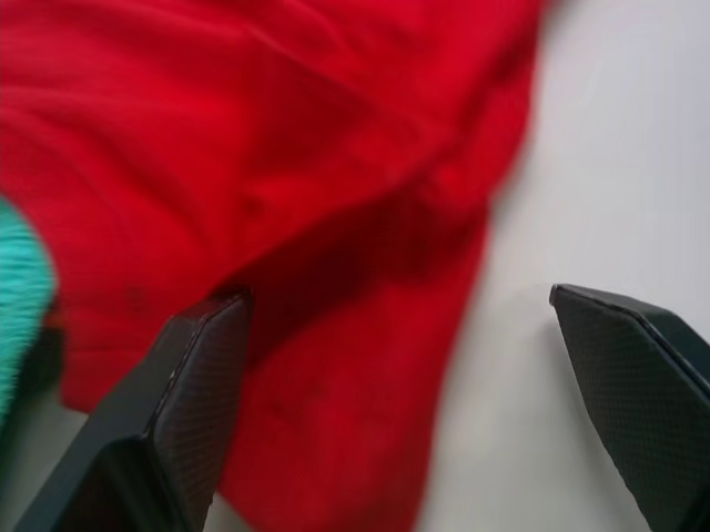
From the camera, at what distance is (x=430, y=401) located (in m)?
0.092

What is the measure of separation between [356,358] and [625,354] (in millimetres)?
51

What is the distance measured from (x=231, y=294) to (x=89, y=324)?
1.60 inches

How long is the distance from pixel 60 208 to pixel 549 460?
13.5cm

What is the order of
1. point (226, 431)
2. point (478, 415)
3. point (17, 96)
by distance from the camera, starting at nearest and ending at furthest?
point (226, 431) → point (478, 415) → point (17, 96)

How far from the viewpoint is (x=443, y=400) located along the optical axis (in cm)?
10.3

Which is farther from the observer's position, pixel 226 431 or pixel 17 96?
pixel 17 96

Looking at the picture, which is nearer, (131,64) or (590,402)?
(590,402)

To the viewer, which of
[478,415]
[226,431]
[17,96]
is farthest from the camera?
[17,96]

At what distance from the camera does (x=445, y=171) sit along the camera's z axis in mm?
107

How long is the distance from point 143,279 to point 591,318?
3.91 inches

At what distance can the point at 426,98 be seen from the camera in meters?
0.115

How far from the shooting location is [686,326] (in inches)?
2.76

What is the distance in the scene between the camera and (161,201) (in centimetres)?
11.5

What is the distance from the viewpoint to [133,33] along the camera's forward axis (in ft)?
0.461

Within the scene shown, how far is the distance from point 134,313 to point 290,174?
50 millimetres

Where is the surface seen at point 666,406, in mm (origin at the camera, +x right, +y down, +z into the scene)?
(47, 21, 65)

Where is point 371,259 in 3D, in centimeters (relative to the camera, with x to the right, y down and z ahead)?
(0.4, -0.1, 10.3)

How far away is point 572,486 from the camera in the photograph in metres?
0.089

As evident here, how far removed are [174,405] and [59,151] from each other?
0.098 m

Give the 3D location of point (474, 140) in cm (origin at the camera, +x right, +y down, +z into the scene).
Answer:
(3.1, -3.2, 11.2)

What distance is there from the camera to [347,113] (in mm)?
116
